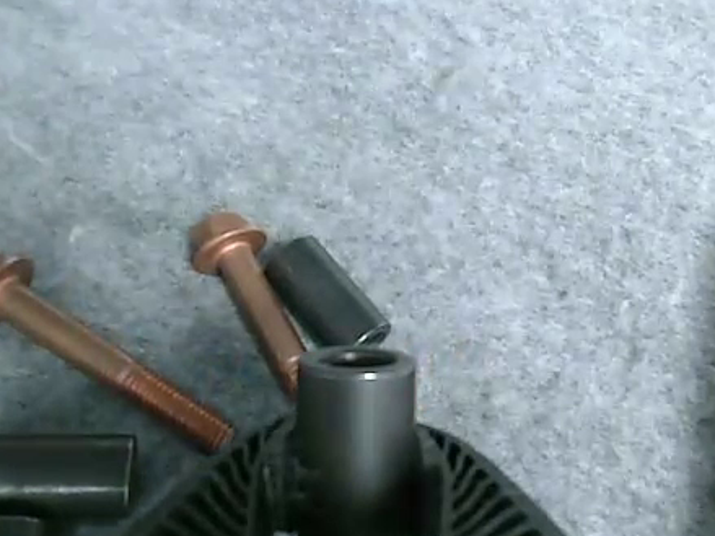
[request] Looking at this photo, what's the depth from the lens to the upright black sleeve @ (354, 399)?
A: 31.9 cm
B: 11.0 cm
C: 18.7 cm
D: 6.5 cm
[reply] B
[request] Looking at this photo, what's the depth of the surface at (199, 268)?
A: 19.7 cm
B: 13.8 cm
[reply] A
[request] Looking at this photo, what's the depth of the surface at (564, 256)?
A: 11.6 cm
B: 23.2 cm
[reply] B
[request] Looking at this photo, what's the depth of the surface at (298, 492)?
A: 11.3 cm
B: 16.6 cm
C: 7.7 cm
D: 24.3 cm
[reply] A
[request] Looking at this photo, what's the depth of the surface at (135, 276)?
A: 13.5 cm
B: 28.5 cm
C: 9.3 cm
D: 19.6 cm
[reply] D
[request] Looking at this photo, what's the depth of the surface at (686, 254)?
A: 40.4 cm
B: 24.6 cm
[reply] B
